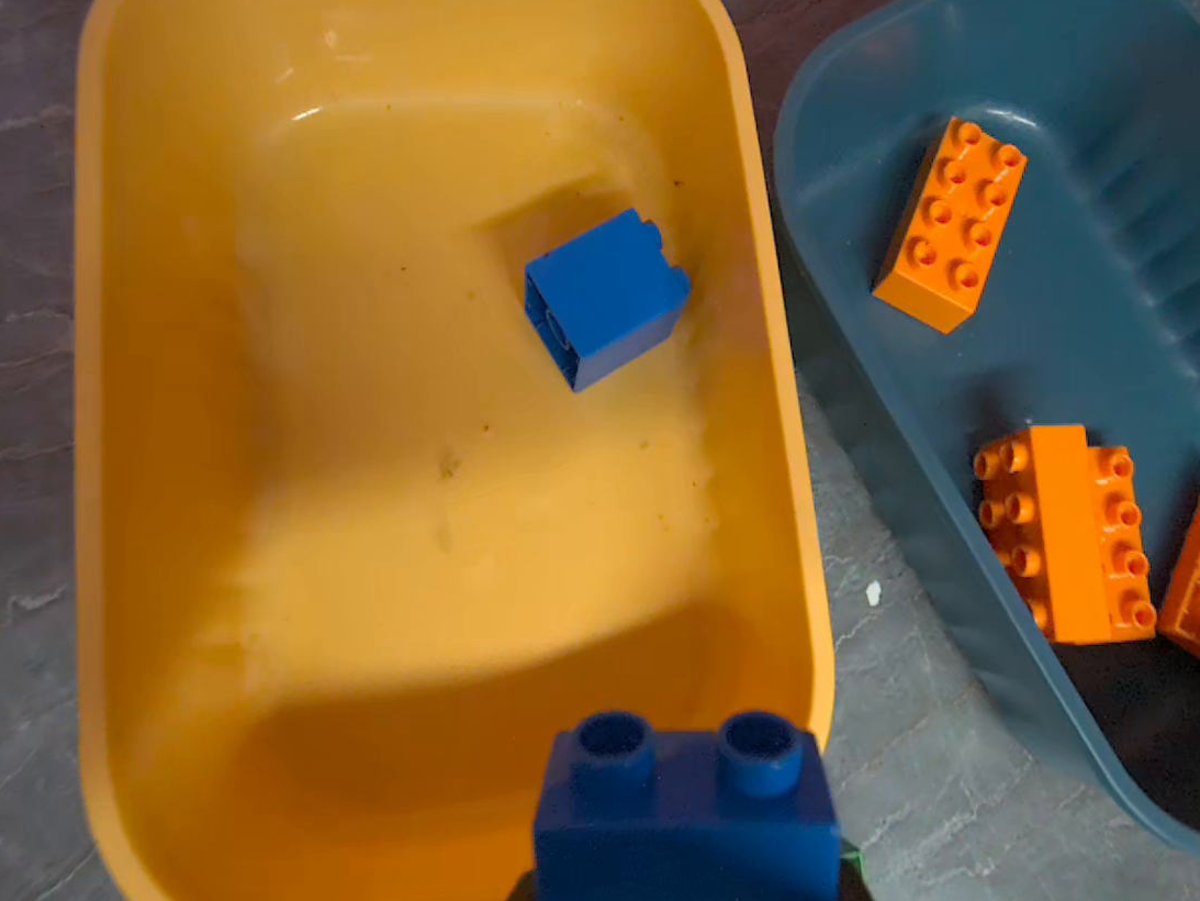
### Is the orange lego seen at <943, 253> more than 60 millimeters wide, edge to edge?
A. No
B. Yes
A

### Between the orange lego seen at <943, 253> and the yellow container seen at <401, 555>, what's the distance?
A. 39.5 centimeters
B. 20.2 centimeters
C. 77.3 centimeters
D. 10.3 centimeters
B

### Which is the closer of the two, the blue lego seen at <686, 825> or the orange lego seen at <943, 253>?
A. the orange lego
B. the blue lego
B

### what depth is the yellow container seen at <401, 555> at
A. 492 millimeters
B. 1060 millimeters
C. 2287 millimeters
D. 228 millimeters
D

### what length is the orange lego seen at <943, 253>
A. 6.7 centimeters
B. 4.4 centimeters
A

